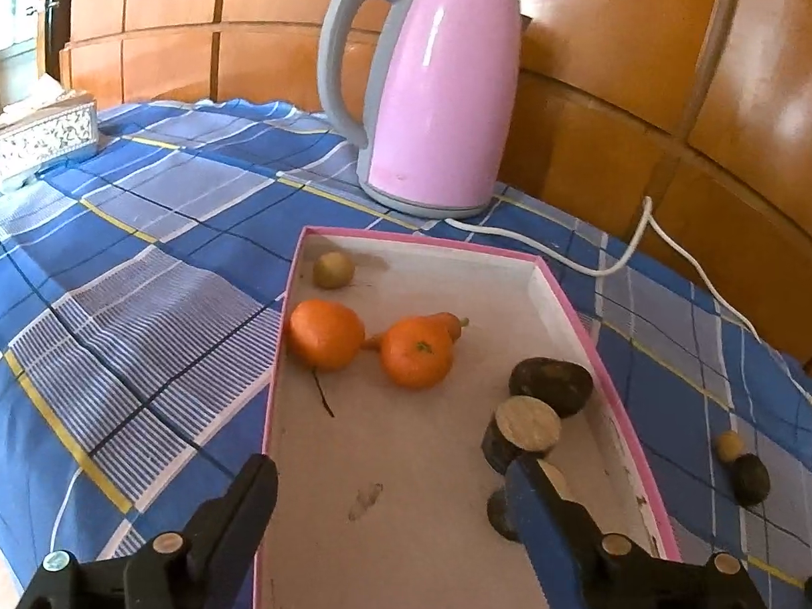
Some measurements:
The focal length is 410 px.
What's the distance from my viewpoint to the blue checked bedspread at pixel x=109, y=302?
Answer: About 23.4 centimetres.
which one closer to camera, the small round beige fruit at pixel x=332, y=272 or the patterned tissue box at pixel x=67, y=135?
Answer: The small round beige fruit is the nearer one.
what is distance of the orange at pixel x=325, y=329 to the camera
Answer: It's about 20.2 centimetres away.
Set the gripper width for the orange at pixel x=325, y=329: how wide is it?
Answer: 3.9 centimetres
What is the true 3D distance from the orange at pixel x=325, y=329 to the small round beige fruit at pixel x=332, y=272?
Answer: Roughly 7.4 centimetres in a straight line.
